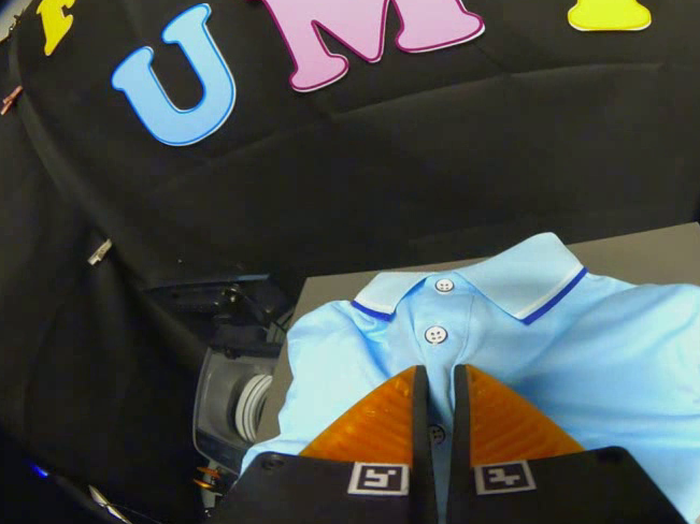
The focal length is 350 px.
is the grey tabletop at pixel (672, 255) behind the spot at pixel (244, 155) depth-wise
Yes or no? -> no
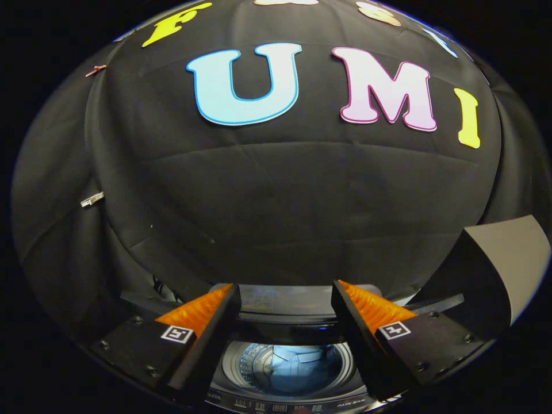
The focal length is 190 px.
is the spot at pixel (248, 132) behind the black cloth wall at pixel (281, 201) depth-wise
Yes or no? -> no
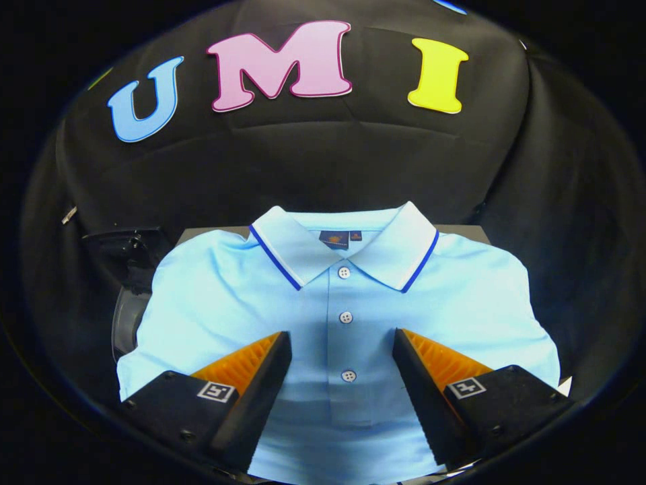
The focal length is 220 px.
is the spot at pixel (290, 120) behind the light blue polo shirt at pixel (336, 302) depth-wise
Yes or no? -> yes
